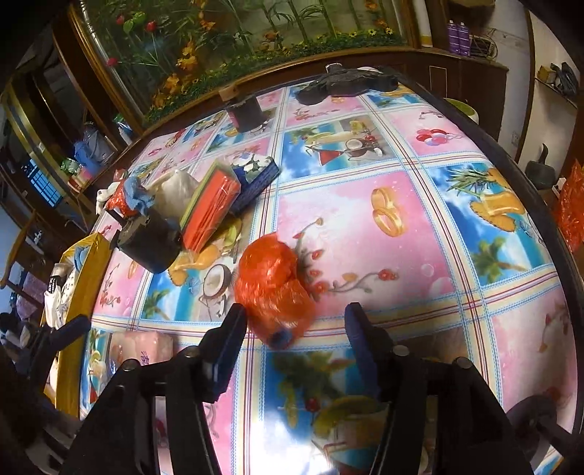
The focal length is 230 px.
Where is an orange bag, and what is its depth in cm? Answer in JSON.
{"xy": [278, 306], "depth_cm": 12.5}
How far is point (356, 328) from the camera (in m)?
0.098
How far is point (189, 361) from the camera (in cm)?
7.1
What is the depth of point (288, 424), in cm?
10.8
